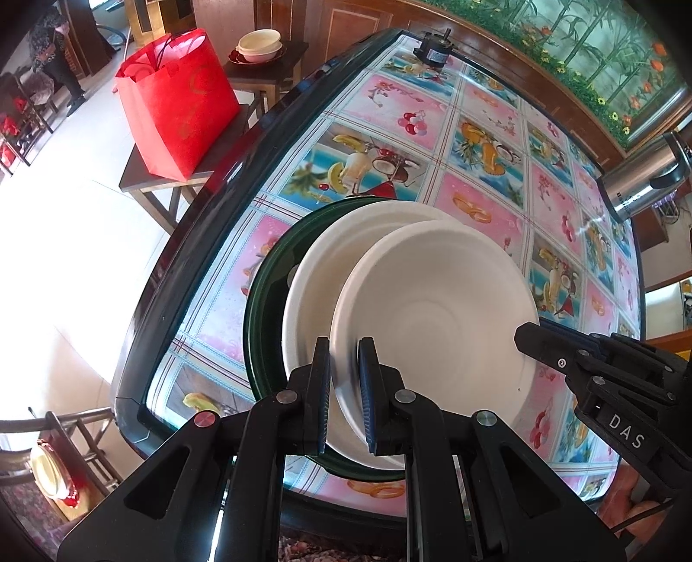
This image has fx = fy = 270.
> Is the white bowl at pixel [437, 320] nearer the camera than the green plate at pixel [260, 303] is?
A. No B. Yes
A. No
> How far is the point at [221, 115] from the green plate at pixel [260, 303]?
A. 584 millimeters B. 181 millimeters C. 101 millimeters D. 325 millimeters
A. 584 millimeters
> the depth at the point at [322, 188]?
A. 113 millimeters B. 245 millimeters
B. 245 millimeters
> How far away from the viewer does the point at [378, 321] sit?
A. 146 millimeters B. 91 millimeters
A. 146 millimeters
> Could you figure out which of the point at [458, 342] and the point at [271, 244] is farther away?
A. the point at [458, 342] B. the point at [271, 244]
B. the point at [271, 244]
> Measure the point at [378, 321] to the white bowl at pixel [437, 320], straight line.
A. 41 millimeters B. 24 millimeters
A. 41 millimeters
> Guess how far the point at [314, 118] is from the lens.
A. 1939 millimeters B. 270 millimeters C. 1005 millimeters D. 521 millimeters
B. 270 millimeters
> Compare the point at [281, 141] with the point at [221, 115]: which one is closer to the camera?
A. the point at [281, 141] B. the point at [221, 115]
A. the point at [281, 141]
